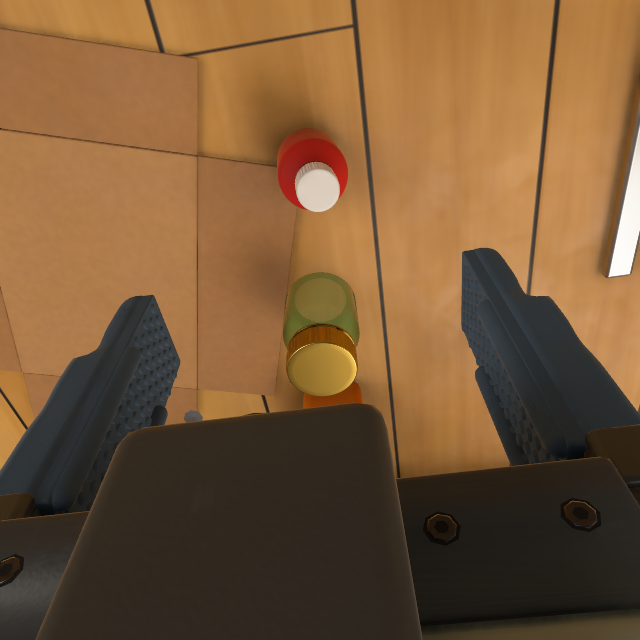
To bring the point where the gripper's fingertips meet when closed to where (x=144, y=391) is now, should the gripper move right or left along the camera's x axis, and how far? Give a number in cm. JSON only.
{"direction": "left", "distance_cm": 4.6}

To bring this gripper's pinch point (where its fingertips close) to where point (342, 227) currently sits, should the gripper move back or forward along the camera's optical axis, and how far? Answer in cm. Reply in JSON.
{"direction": "forward", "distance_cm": 15.2}

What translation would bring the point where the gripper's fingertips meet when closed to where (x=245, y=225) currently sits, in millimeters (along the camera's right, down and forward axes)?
(-44, -55, 148)

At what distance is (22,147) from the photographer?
0.911ft

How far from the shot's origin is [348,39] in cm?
25.2

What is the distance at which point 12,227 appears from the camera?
305 millimetres

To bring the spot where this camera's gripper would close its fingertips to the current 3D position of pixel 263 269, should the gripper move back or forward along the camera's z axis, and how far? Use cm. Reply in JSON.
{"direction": "forward", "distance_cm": 16.6}

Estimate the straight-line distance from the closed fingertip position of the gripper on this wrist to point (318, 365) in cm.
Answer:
12.2

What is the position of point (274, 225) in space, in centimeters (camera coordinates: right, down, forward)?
(-2.8, -5.9, 30.7)

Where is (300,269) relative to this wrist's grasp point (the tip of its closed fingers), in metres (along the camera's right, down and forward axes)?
(-0.010, -0.030, 0.169)

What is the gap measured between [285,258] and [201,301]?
0.067 m

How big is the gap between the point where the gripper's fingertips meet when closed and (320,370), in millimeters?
124

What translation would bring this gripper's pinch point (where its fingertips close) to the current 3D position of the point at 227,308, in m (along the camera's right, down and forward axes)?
(-0.061, -0.005, 0.182)

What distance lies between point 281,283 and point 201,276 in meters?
0.053

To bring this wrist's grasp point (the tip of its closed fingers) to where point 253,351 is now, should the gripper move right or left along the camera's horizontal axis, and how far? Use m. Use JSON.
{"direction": "left", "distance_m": 0.046}

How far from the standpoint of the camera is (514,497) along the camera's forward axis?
0.220 feet

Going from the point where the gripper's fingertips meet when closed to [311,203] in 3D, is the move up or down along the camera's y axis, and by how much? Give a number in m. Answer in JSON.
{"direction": "up", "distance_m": 0.050}

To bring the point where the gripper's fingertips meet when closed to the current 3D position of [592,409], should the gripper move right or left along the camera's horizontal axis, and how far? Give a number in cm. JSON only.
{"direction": "right", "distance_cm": 5.2}

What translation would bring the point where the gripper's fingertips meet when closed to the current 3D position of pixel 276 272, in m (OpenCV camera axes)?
(-0.026, -0.028, 0.167)

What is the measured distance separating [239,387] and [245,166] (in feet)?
0.563
